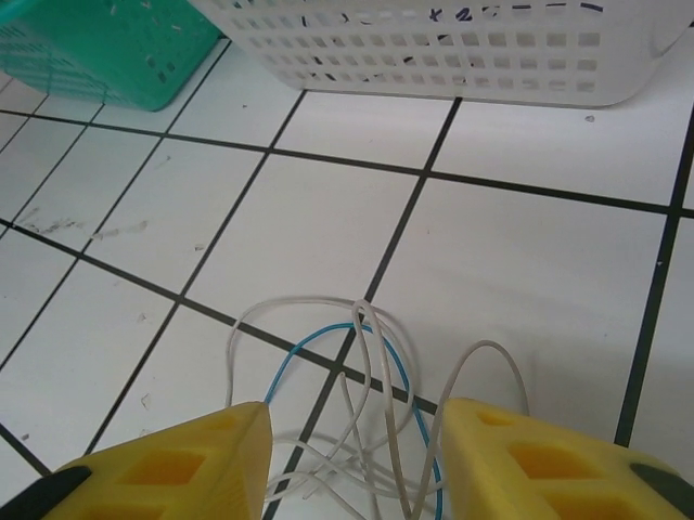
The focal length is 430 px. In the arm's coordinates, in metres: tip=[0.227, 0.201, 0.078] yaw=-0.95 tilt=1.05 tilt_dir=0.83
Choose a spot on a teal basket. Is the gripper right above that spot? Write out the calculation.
Teal basket: at (128, 53)
Where the gripper would land: (425, 460)
Gap right in the image ~ -0.152 m
Gap up in the image ~ 0.240 m
Image right, in the arm's axes = (cos(yaw), sin(yaw)) = (cos(-0.95), sin(-0.95)) = (0.582, -0.813)
Image up, in the arm's axes = (-sin(yaw), cos(yaw)) = (0.813, 0.582)
Move = gap right * image right + gap up * image up = -0.152 * (0.582, -0.813) + 0.240 * (0.813, 0.582) = (0.107, 0.263) m
Target = tip + move = (0.227, 0.201) + (0.107, 0.263) = (0.334, 0.464) m
Length of the move = sqrt(0.107**2 + 0.263**2) = 0.284 m
Lined up (within 0.02 m)? 0.284 >= 0.02, so no
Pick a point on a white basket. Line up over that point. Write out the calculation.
White basket: at (589, 53)
Where the gripper would land: (425, 460)
Gap right in the image ~ 0.083 m
Gap up in the image ~ 0.124 m
Image right, in the arm's axes = (cos(yaw), sin(yaw)) = (cos(-0.95), sin(-0.95)) = (0.582, -0.813)
Image up, in the arm's axes = (-sin(yaw), cos(yaw)) = (0.813, 0.582)
Move = gap right * image right + gap up * image up = 0.083 * (0.582, -0.813) + 0.124 * (0.813, 0.582) = (0.149, 0.005) m
Target = tip + move = (0.227, 0.201) + (0.149, 0.005) = (0.376, 0.206) m
Length of the move = sqrt(0.149**2 + 0.005**2) = 0.149 m
Lined up to begin with (within 0.02 m)? 0.149 >= 0.02, so no
